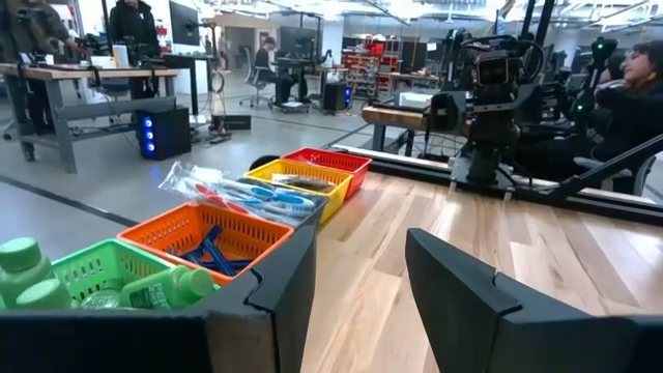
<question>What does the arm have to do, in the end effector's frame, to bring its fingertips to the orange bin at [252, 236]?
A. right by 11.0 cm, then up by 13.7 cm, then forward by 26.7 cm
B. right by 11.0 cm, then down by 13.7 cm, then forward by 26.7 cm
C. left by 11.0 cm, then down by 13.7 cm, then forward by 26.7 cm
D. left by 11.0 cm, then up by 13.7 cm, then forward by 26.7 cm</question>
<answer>C</answer>
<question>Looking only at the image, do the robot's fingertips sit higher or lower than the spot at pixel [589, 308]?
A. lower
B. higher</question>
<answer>B</answer>
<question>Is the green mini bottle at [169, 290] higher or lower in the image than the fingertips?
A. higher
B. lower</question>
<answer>B</answer>
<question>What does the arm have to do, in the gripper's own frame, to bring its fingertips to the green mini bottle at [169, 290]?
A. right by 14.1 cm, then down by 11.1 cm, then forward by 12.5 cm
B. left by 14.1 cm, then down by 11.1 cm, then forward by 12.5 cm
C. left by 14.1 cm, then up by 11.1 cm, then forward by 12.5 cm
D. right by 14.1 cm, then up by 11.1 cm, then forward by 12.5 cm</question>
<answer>B</answer>
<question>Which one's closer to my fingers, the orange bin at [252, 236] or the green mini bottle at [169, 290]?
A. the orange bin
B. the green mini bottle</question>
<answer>B</answer>
